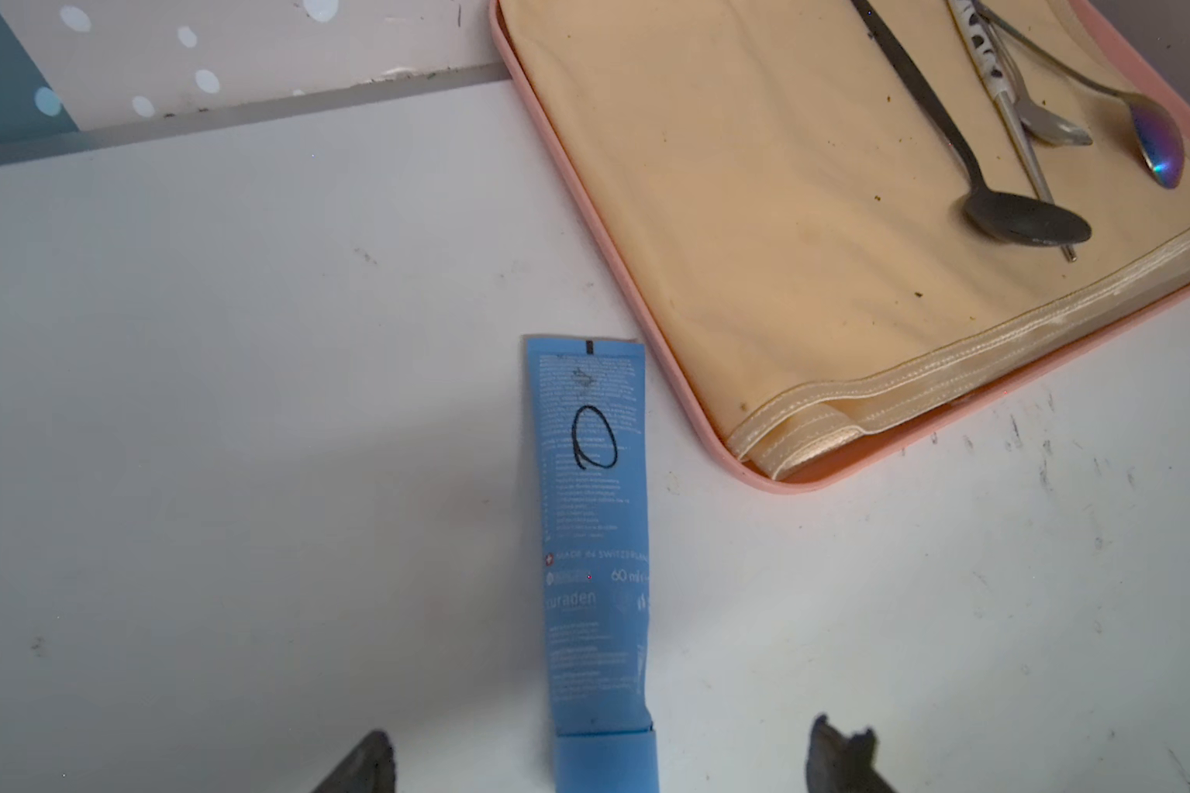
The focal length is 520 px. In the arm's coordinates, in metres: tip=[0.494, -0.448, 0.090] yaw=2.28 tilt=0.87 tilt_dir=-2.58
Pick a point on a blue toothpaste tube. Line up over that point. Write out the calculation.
Blue toothpaste tube: at (584, 373)
Going straight down, the gripper lands at: (563, 730)
Offset right in the picture ~ 0.007 m
Offset up in the picture ~ 0.110 m
Picture right, in the arm's axes = (cos(yaw), sin(yaw)) = (cos(2.28), sin(2.28)) = (-0.651, 0.759)
Picture up, in the arm's axes = (-sin(yaw), cos(yaw)) = (-0.759, -0.651)
Move = offset right * picture right + offset up * picture up = 0.007 * (-0.651, 0.759) + 0.110 * (-0.759, -0.651) = (-0.088, -0.066) m
New position = tip + move = (0.494, -0.448) + (-0.088, -0.066) = (0.406, -0.514) m
Length of the move = sqrt((-0.088)**2 + (-0.066)**2) = 0.110 m
Lined up before the move (within 0.02 m)? 0.110 >= 0.02, so no
